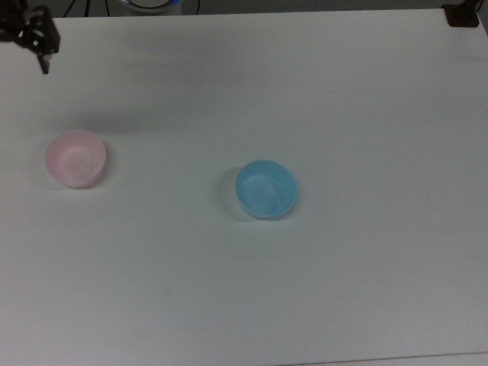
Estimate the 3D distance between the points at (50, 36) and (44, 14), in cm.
2.8
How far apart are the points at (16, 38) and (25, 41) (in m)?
0.011
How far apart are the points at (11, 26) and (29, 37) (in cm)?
2.8
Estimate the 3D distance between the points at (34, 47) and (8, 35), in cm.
3.8
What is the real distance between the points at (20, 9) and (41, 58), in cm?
7.2
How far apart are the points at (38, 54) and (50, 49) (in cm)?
2.0
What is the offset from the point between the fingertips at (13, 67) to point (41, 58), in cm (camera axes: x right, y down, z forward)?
4.9, -0.5, -3.0
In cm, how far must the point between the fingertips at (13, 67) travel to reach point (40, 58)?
5.8
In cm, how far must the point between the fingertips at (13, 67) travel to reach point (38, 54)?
6.3
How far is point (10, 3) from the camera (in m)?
0.537
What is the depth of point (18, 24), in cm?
56.8
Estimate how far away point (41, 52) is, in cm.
61.0
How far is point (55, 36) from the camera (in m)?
0.611
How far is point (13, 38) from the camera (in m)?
0.581
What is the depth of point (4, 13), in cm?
53.5
